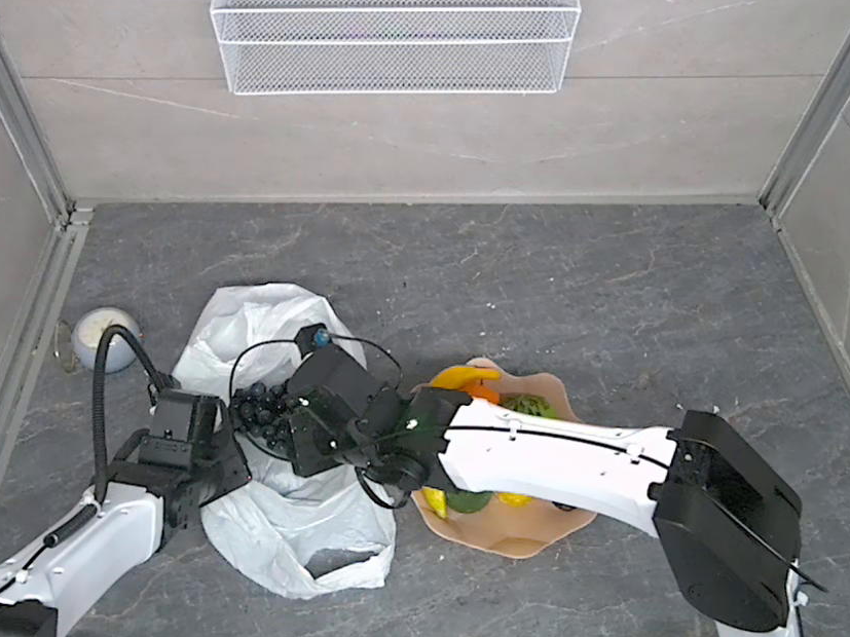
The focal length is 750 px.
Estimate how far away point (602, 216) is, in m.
1.21
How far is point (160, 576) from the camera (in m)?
0.86
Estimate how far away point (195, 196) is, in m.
1.26
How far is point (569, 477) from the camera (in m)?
0.54
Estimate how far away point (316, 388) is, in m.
0.65
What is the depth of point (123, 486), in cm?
63.0
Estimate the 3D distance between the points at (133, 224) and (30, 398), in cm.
32.4
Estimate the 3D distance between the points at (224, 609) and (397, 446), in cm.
36.6
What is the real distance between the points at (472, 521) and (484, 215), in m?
0.52
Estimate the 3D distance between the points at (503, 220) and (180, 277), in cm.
51.5
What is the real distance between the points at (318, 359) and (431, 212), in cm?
58.1
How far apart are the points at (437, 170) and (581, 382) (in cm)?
41.5
